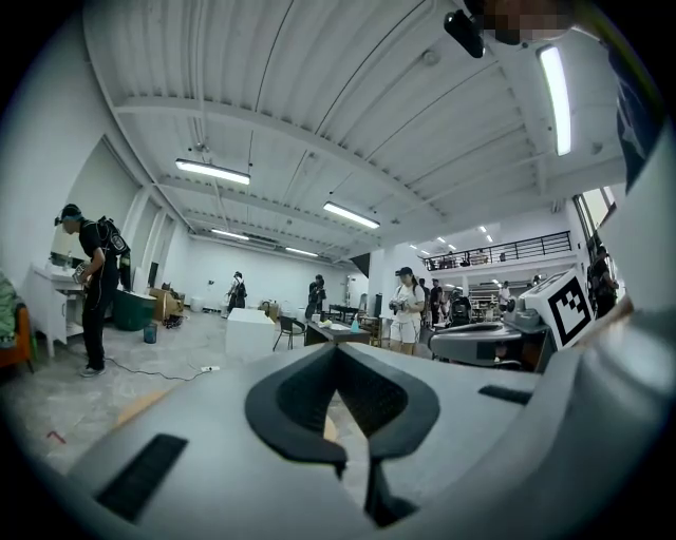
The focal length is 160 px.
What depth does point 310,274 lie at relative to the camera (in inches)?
209.08

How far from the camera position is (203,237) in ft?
13.337

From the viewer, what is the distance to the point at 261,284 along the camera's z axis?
485.6 cm

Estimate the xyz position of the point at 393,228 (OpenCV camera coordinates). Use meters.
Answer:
(1.463, -0.956, 3.777)

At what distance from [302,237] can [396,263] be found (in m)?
2.982

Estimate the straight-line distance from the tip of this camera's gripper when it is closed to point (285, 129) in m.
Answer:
2.050

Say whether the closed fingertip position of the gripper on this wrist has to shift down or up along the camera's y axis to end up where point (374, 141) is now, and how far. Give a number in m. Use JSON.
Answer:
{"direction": "up", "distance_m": 1.528}

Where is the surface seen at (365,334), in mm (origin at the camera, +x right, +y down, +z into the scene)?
(347, 754, 1665)

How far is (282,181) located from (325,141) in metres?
1.184

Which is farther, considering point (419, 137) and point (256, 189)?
point (256, 189)

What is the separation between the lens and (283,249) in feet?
16.662

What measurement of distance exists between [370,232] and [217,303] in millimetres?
5074

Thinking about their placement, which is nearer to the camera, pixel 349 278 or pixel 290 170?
pixel 290 170

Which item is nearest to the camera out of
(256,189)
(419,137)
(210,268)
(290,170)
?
(419,137)

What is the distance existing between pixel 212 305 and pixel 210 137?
4579 millimetres

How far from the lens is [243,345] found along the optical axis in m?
2.138

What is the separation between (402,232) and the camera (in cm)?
380.1

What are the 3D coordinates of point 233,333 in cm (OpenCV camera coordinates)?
(-152.2, 102.2, 209.3)

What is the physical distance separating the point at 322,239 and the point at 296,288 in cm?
182.1

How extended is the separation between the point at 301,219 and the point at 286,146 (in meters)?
1.772

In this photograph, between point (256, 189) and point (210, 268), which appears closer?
point (256, 189)

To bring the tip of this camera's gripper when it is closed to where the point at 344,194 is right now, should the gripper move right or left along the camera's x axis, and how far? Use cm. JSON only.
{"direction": "right", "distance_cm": 17.8}

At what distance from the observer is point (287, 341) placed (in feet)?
10.754

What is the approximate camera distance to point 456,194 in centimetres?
216.1

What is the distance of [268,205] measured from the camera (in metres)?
3.091

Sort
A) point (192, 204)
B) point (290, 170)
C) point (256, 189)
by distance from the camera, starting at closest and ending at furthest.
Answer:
1. point (290, 170)
2. point (256, 189)
3. point (192, 204)

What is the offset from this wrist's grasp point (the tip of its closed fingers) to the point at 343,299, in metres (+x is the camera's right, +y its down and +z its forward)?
(0.301, 1.020, 5.113)
